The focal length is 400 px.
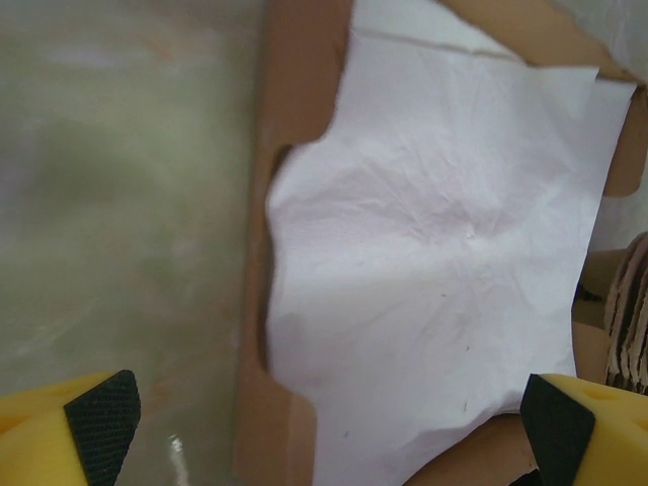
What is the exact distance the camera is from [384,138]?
154 mm

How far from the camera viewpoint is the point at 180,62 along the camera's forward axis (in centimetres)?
13.9

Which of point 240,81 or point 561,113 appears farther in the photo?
point 561,113

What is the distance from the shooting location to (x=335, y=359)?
0.161 metres

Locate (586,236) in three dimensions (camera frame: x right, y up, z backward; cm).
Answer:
(16.1, 0.4, -24.2)

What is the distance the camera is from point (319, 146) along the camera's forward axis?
135mm

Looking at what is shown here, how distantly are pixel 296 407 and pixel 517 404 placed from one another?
0.582 ft

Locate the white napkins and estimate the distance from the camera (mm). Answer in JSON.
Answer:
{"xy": [435, 253], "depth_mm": 178}

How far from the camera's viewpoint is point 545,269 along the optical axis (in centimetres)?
22.8

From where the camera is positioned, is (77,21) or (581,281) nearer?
(77,21)

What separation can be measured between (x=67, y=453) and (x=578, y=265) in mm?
269

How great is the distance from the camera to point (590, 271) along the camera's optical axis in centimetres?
29.1

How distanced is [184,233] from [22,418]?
88 millimetres

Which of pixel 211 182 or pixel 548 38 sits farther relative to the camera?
pixel 548 38

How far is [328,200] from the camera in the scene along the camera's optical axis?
14.1 centimetres

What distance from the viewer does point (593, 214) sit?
9.41 inches

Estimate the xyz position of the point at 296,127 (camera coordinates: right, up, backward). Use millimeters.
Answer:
(-9, 37, -126)

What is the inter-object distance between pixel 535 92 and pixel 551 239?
82 millimetres
